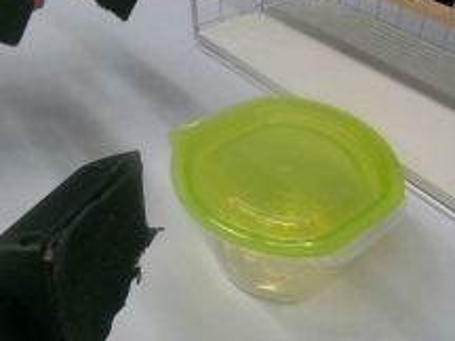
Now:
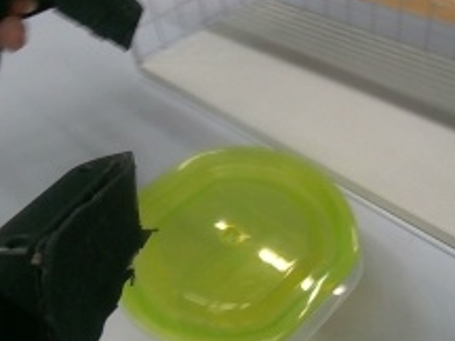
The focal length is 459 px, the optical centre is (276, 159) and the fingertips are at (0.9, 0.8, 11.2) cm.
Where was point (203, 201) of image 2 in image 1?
[258, 137]
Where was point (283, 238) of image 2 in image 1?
[329, 179]
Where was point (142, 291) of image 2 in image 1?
[197, 195]
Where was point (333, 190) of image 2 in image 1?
[382, 145]
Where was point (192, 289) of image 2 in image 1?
[242, 203]
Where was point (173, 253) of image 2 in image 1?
[228, 170]
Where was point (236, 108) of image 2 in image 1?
[285, 81]
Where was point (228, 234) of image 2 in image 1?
[279, 167]
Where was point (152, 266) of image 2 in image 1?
[207, 174]
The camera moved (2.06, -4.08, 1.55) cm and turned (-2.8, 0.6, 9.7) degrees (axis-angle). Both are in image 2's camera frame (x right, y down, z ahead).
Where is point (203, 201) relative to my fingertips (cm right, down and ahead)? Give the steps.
Same point in image 1: (258, 137)
Lens distortion: small
With the camera's turn undone = (258, 137) rotated by (2.8, -0.6, -9.7) degrees = (248, 118)
Disparity in y = 118 - 201 = -83 px
Pixels from centre = 118 - 159 = -41 px
Depth = (focal length * move down - pixels from centre * move ahead) / disparity = (459 * (-4.08) - (-41) * 1.55) / (-83) = (-1872.72 - (-63.55)) / (-83) = -1809.17 / (-83) = 21.8 cm
Right of the camera = (x - centre x) * depth / focal length = (203 - 276) * 21.8 / 459 = -3.5 cm
Down from the camera = (y - centre y) * depth / focal length = (201 - 159) * 21.8 / 459 = 2.0 cm
Offset = (right, down, depth) - fingertips = (-3.5, 2.0, 21.8) - (0.9, 0.8, 11.2) = (-4.4, 1.2, 10.6) cm
Would closing now pinch that exact spot? no
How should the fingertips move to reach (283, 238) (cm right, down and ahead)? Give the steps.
Same point in image 1: (329, 179)
Lens distortion: small
With the camera's turn undone = (329, 179) rotated by (2.8, -0.6, -9.7) degrees = (325, 148)
Disparity in y = 148 - 238 = -90 px
Pixels from centre = 148 - 159 = -11 px
Depth = (focal length * move down - pixels from centre * move ahead) / disparity = (459 * (-4.08) - (-11) * 1.55) / (-90) = (-1872.72 - (-17.05)) / (-90) = -1855.67 / (-90) = 20.6 cm
Right of the camera = (x - centre x) * depth / focal length = (283 - 276) * 20.6 / 459 = 0.3 cm
Down from the camera = (y - centre y) * depth / focal length = (238 - 159) * 20.6 / 459 = 3.5 cm
Offset = (right, down, depth) - fingertips = (0.3, 3.5, 20.6) - (0.9, 0.8, 11.2) = (-0.6, 2.7, 9.4) cm
Would closing now pinch that exact spot? no
